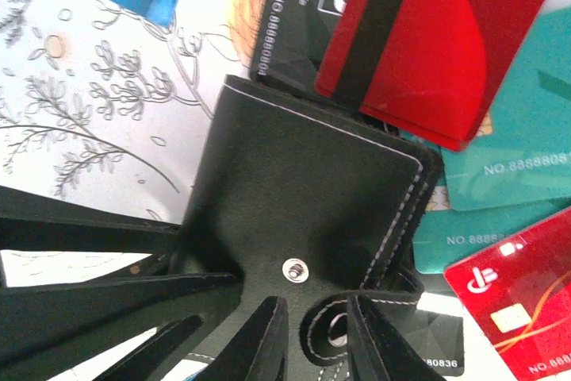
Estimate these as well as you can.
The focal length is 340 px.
1. To bring the card holder at pixel <312, 190> to the red credit card at pixel <550, 289>, should the robot move it toward the left or the right side of the image? Return JSON.
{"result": "right"}
2. Hey, can you tell whether the gripper is left or right of the teal card at pixel <567, 144> in this picture? Return JSON.
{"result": "left"}
3. Does the red credit card at pixel <550, 289> need to move down or up in the image so that it reaches the card holder at pixel <312, 190>? Return JSON.
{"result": "up"}
4. Picture-wise, does getting the red credit card at pixel <550, 289> to the teal card at pixel <567, 144> require moving it down or up? Return JSON.
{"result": "up"}
